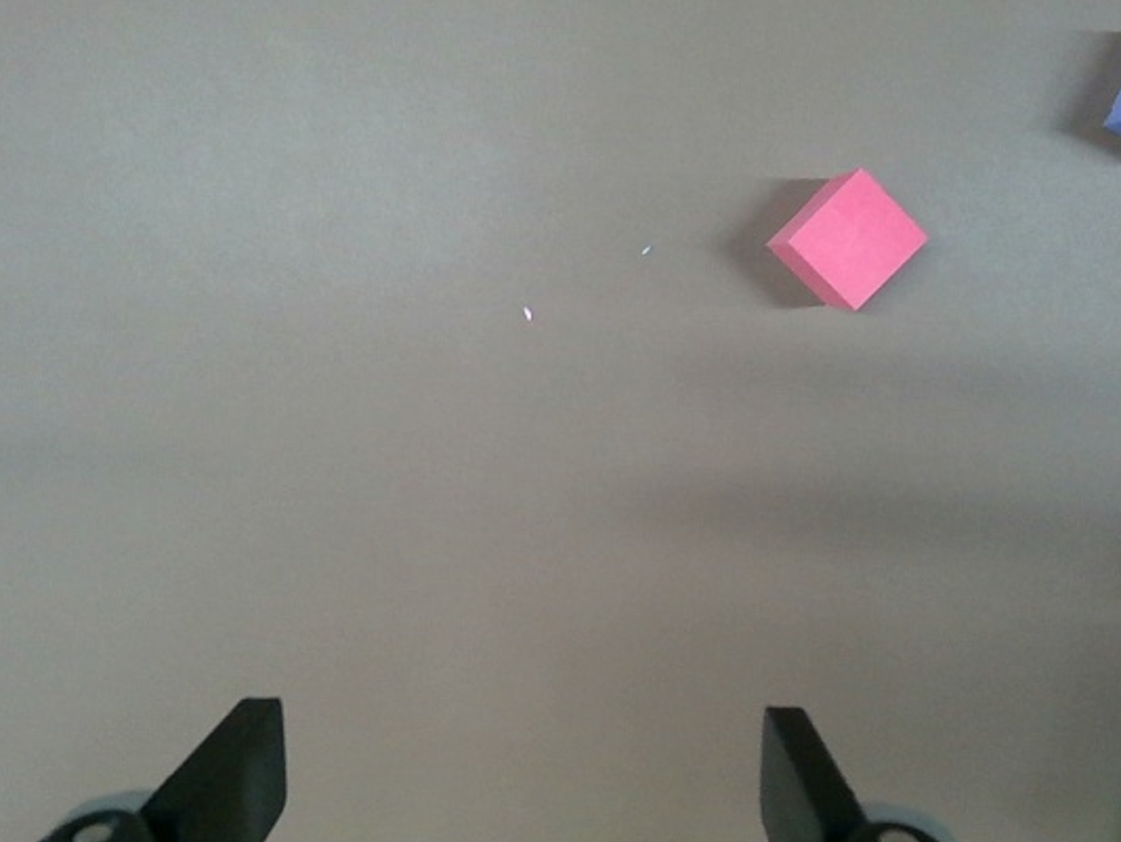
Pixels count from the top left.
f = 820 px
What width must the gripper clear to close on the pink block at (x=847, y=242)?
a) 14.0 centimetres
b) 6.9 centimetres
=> b)
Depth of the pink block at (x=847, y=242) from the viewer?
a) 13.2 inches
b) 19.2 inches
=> b)
